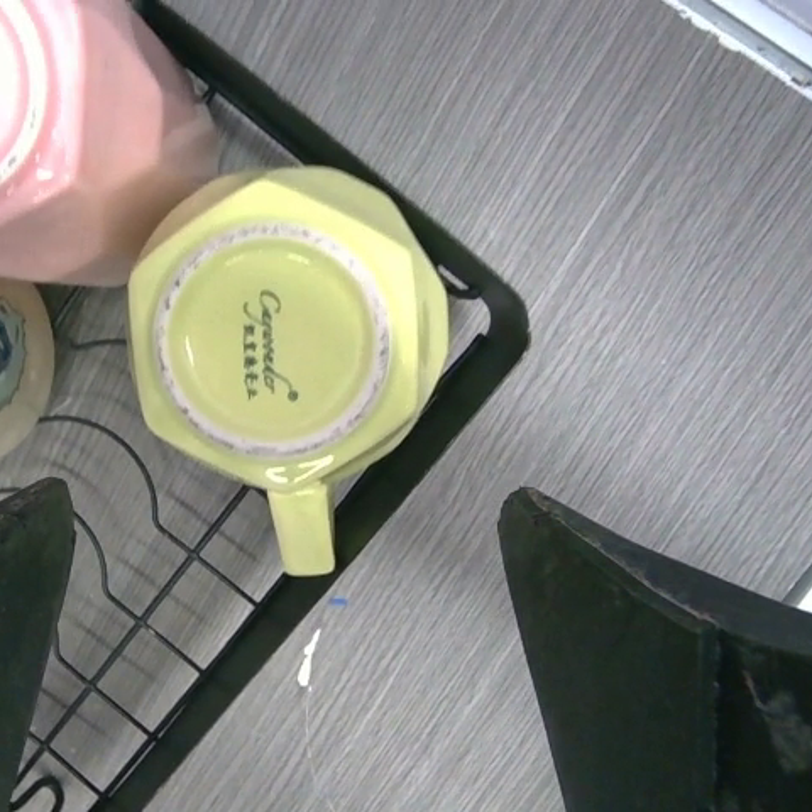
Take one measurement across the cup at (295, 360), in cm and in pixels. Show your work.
Actual span ≈ 6.4 cm
Endpoints: (136, 270), (410, 425)
Apparent span = √((410 − 136)² + (425 − 270)²) = 315 px
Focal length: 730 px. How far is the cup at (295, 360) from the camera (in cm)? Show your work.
Depth = focal length × actual span / apparent span = 730 × 6.4 / 315 = 14.8 cm
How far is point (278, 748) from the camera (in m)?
0.32
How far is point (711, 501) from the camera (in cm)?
29.0
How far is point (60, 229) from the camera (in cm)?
15.7
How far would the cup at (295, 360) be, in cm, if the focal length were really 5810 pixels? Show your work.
Depth = focal length × actual span / apparent span = 5810 × 6.4 / 315 = 118.0 cm
